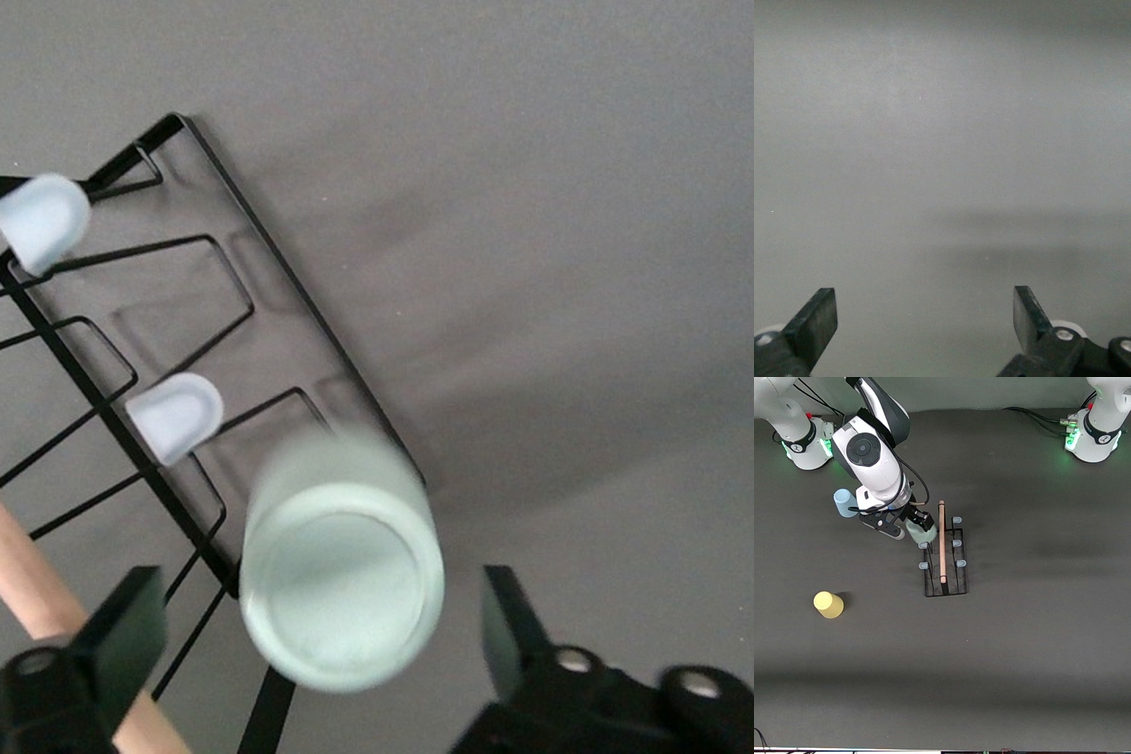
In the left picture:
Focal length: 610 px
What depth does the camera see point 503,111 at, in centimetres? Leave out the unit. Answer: 27.9
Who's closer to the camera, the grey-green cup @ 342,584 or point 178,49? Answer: grey-green cup @ 342,584
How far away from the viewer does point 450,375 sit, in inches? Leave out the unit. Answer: 12.3
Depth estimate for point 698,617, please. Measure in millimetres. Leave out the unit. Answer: 337
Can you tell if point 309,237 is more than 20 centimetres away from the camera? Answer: yes
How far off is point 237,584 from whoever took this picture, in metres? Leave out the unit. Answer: 0.348
